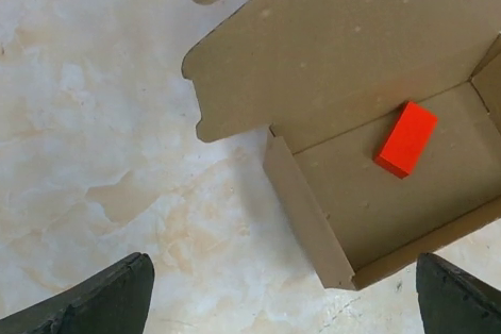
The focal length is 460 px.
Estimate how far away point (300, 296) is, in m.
0.31
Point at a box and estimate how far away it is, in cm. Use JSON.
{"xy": [364, 35], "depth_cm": 23.0}
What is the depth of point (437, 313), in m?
0.13
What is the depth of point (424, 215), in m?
0.34
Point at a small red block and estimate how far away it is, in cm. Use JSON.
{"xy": [399, 153], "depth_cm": 31.8}
